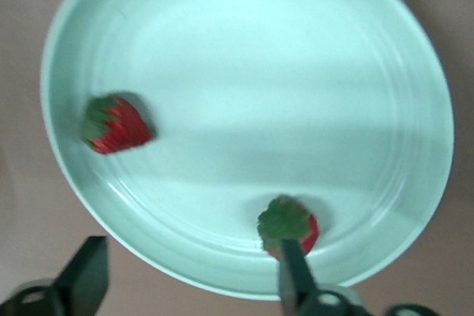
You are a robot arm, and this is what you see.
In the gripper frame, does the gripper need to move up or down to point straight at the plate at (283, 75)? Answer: Up
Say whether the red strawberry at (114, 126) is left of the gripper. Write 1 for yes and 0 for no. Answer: 1
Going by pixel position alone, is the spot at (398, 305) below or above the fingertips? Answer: Below
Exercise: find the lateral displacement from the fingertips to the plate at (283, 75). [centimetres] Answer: Right by 4.1 cm
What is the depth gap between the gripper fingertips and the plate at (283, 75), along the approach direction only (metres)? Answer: 0.042 m
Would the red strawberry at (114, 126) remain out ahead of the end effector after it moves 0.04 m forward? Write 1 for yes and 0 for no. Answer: 1
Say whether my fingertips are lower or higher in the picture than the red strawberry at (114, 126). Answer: Lower
